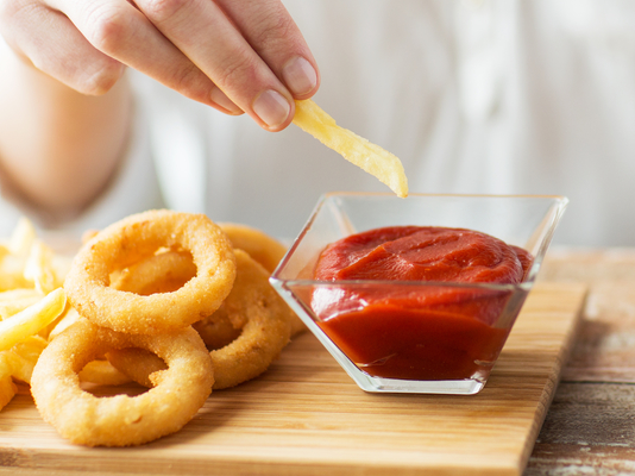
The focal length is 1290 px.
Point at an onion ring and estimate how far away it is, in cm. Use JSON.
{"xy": [241, 318], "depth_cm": 43.8}
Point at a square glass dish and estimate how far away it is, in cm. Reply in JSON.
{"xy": [415, 311], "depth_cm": 38.6}
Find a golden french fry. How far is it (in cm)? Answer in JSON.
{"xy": [351, 146], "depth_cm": 40.9}
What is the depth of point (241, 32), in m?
0.408
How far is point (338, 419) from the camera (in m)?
0.402
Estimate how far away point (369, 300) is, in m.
0.390
